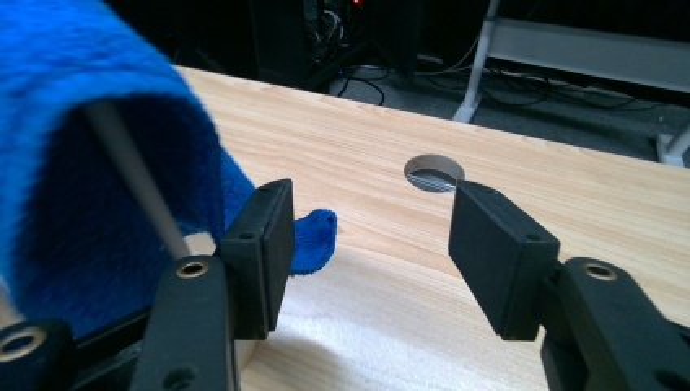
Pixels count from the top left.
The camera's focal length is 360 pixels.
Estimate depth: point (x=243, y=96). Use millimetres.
402 millimetres

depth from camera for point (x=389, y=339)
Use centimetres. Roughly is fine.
20 centimetres

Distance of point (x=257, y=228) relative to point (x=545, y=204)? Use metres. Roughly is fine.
0.26 metres

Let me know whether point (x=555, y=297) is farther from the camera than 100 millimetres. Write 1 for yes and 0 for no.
0

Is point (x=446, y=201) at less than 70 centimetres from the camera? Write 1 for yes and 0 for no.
1

